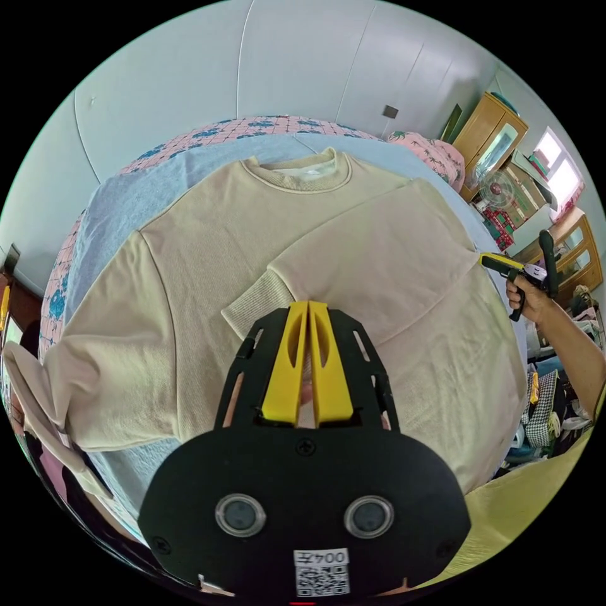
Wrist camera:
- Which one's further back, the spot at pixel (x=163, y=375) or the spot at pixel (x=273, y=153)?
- the spot at pixel (x=273, y=153)
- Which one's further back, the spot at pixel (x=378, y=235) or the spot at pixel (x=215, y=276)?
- the spot at pixel (x=378, y=235)
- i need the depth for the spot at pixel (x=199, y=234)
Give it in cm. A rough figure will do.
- approx. 21 cm
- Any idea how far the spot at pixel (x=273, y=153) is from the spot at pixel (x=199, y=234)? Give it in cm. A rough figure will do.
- approx. 31 cm
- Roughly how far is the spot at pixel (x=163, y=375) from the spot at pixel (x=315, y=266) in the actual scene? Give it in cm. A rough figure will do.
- approx. 21 cm
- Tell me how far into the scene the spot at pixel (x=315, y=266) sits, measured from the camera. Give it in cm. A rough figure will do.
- approx. 21 cm
